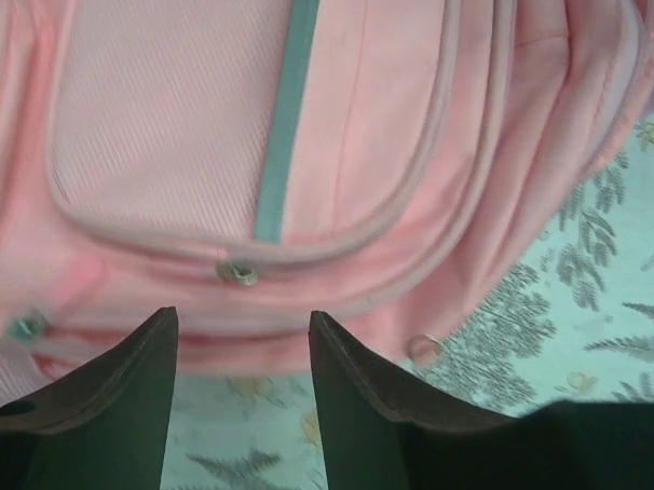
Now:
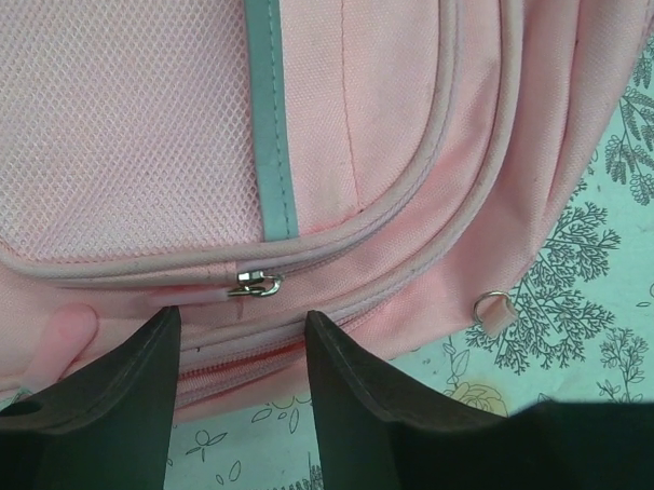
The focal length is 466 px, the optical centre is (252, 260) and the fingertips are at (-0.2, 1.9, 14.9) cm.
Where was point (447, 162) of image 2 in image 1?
[414, 224]
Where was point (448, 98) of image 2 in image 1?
[421, 168]
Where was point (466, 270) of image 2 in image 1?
[412, 315]
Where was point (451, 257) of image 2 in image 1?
[403, 302]
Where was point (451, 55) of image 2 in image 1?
[431, 136]
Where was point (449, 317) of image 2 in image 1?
[389, 349]
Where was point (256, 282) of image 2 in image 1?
[240, 270]
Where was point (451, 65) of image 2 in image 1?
[429, 143]
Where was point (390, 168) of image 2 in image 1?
[363, 209]
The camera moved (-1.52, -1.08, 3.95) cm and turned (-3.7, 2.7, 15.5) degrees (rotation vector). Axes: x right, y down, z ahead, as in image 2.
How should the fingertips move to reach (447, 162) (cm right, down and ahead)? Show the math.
In image 1: (414, 224)
Lens distortion: small
Corrected for the turn = (414, 224) rotated by (3.7, -2.7, -15.5) degrees = (372, 156)
Shift in x = 372 − 447 = -75 px
Pixels from centre = 372 − 252 = 120 px
Depth = (focal length × move right − pixels from centre × move ahead) / shift = (466 × (-1.52) − 120 × 3.95) / (-75) = (-708.32 − 474) / (-75) = -1182.32 / (-75) = 15.8 cm
Right of the camera = (x − centre x) × depth / focal length = (447 − 252) × 15.8 / 466 = 6.6 cm
Down from the camera = (y − centre y) × depth / focal length = (162 − 260) × 15.8 / 466 = -3.3 cm
Offset = (right, down, depth) − fingertips = (6.6, -3.3, 15.8) − (-0.2, 1.9, 14.9) = (6.8, -5.2, 0.9) cm
Between the fingers? no
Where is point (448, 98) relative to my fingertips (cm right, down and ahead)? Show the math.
In image 1: (421, 168)
Lens distortion: small
Corrected for the turn = (421, 168) rotated by (3.7, -2.7, -15.5) degrees = (365, 99)
Shift in x = 365 − 448 = -83 px
Pixels from centre = 365 − 252 = 113 px
Depth = (focal length × move right − pixels from centre × move ahead) / shift = (466 × (-1.52) − 113 × 3.95) / (-83) = (-708.32 − 446.35) / (-83) = -1154.67 / (-83) = 13.9 cm
Right of the camera = (x − centre x) × depth / focal length = (448 − 252) × 13.9 / 466 = 5.8 cm
Down from the camera = (y − centre y) × depth / focal length = (98 − 260) × 13.9 / 466 = -4.8 cm
Offset = (right, down, depth) − fingertips = (5.8, -4.8, 13.9) − (-0.2, 1.9, 14.9) = (6.0, -6.7, -1.0) cm
Between the fingers? no
